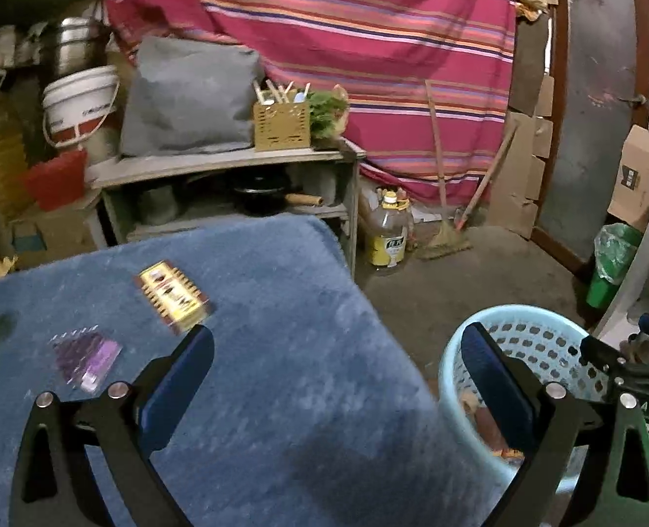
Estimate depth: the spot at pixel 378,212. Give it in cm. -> 117.1 cm from the camera.
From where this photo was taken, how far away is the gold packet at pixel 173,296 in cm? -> Roughly 33.5 cm.
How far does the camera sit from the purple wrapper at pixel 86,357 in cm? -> Approximately 25.7 cm.
